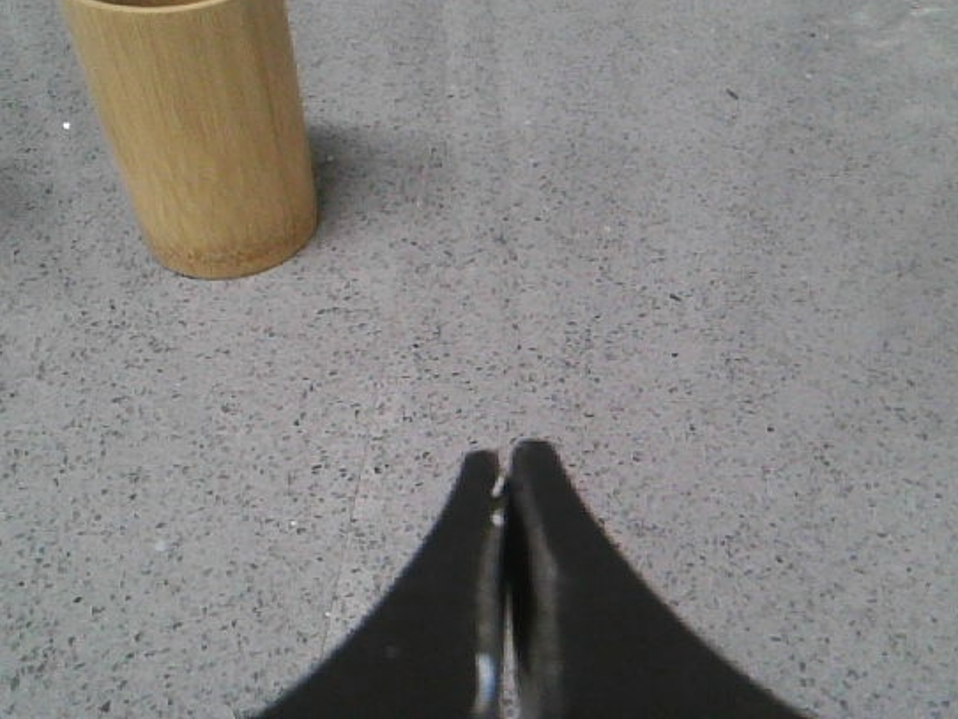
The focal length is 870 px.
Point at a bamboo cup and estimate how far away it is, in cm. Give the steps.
Position in the image: (209, 113)
Endpoints: (98, 111), (296, 77)
Apparent size = sqrt((296 - 98)^2 + (111 - 77)^2) = 201 px
Physical size: about 7.4 cm
Distance from the camera = focal length * physical size / apparent size = 870 * 7.4 / 201 = 32.0 cm
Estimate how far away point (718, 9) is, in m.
0.57
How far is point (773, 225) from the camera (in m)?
0.42
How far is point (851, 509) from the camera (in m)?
0.31
